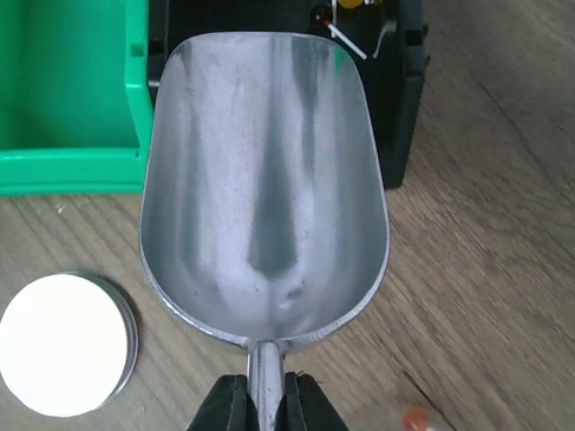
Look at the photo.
If a sheet slid horizontally across the camera's lens and covered the silver scoop at (263, 229) before the round lid at (64, 334), which side did it come in from, left or right? right
If the image is cropped to the columns between its left edge and the silver scoop at (263, 229)'s center, is the round lid at (64, 334)'s center inside the crop? yes
Which half of the photo would you search to find the part of the green bin at (14, 70), left or right? left
To centre the green bin at (14, 70), which direction would be productive to pan, right or left? left
If a cord tied at the lens exactly reached the round lid at (64, 334), would it be too short for the silver scoop at (263, 229)? no
For an observer way out past the round lid at (64, 334) and the silver scoop at (263, 229), facing the camera, which would be the foreground object, the round lid at (64, 334) or the silver scoop at (263, 229)? the round lid
